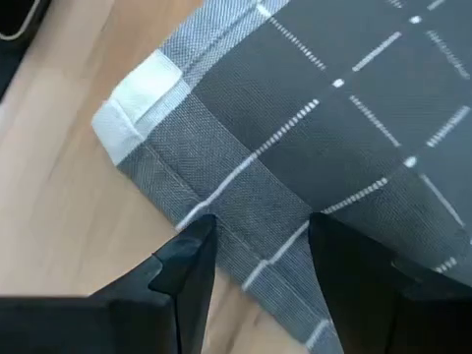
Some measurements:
* **distance from camera to the grey cloth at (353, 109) (cm):** 10.8
* **side shift to align with the grey cloth (cm; count right as positive):** 3.1
